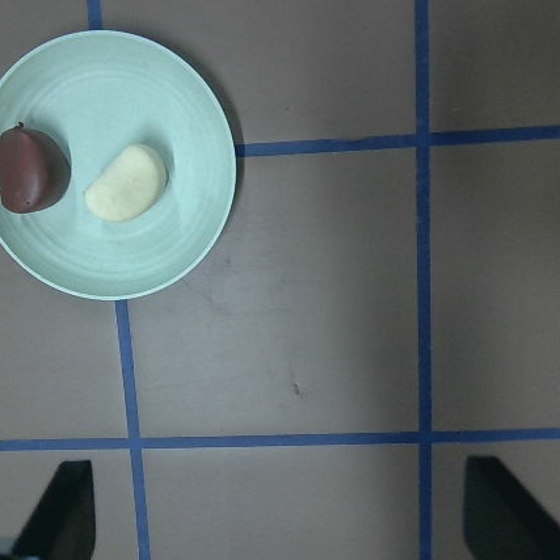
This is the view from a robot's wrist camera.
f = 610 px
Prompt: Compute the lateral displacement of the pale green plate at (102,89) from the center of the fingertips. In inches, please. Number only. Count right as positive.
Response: -4.3

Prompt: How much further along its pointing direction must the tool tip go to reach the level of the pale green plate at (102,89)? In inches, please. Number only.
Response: 12.8

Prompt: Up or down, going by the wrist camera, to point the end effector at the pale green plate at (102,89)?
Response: up

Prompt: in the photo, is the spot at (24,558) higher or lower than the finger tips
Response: lower

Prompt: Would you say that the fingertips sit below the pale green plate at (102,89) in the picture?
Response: yes

